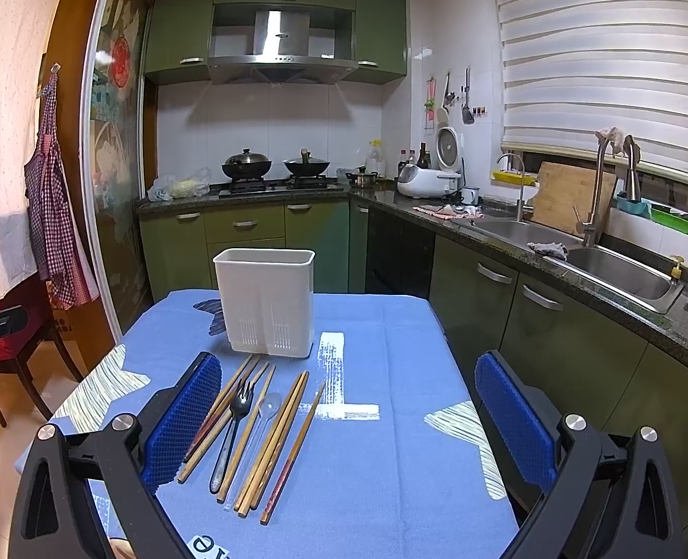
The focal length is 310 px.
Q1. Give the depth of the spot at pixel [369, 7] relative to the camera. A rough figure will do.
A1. Estimated at 61 inches.

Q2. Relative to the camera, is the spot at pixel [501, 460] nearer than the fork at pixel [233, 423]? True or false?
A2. false

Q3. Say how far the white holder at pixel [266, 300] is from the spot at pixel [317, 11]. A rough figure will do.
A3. The distance is about 85 inches.

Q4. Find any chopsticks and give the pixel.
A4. [276, 444]

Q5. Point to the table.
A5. [398, 444]

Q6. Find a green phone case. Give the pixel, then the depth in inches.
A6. I don't see any green phone case in this image.

